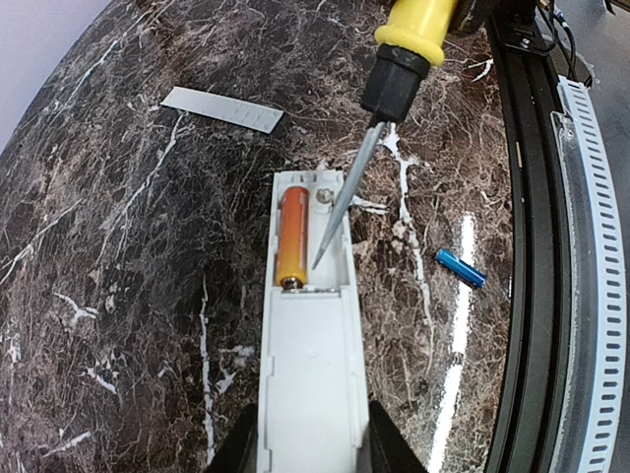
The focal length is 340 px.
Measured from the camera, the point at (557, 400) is 18.9 cm away.
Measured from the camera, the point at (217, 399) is 22.7 cm away.
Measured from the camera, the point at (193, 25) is 40.4 cm away.
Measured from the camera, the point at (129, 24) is 44.6 cm away.
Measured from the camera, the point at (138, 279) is 27.0 cm away.
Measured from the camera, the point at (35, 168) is 34.9 cm away.
